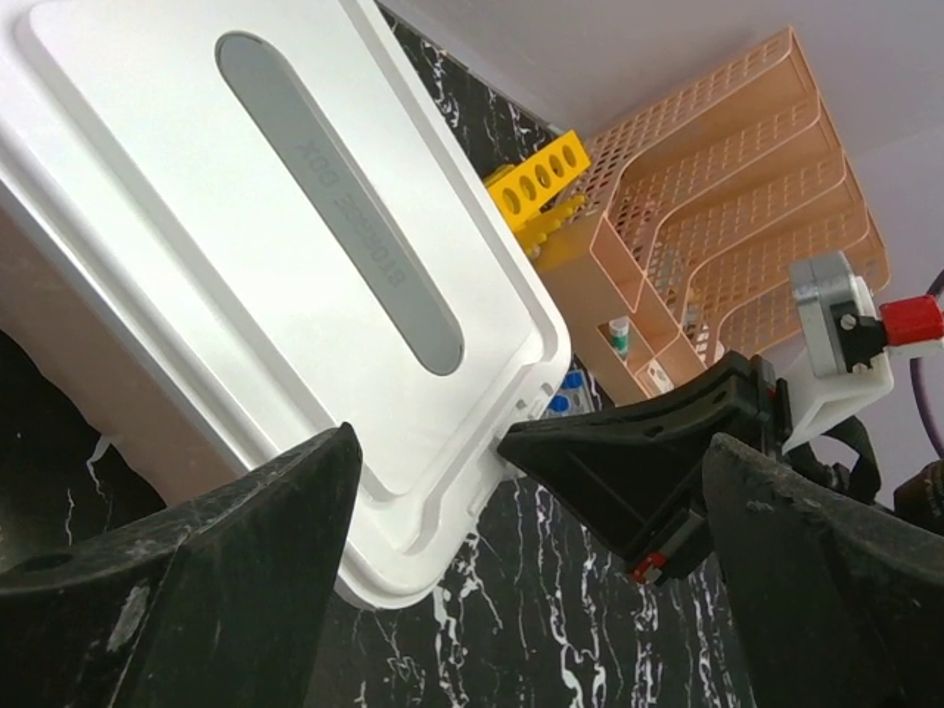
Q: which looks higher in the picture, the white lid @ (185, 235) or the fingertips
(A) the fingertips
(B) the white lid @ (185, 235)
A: (B)
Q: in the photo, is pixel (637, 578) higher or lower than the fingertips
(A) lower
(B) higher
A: (A)
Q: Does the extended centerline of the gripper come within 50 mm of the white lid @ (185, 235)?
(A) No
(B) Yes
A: (A)
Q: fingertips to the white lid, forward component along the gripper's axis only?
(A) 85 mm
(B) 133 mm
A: (A)
